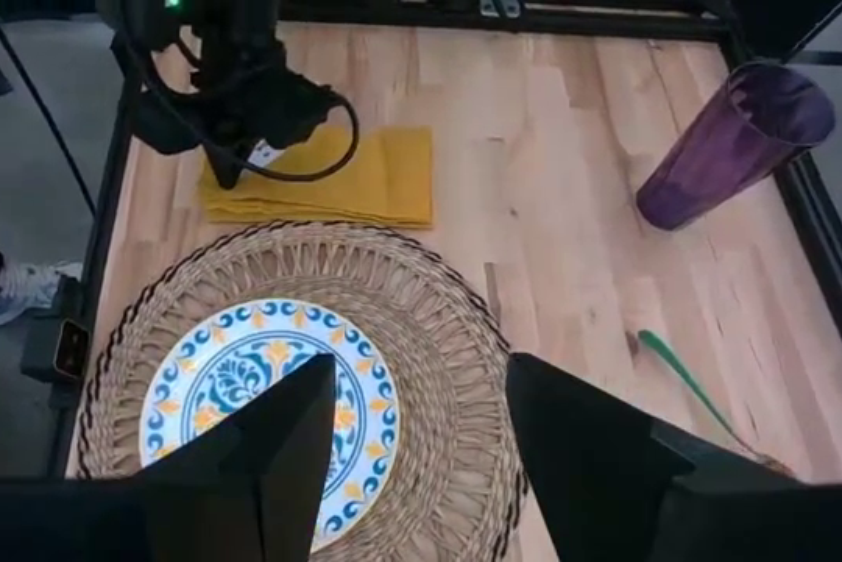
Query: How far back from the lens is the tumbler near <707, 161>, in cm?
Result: 44.7 centimetres.
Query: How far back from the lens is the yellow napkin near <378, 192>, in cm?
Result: 51.6 centimetres.
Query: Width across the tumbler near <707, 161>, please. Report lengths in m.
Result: 0.080 metres.
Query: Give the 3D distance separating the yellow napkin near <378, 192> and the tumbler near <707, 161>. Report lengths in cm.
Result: 30.1 centimetres.
